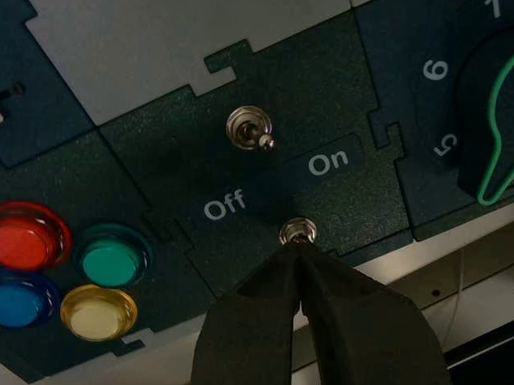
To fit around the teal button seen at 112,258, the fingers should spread 22 millimetres.
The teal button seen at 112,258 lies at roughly 144 millimetres from the camera.
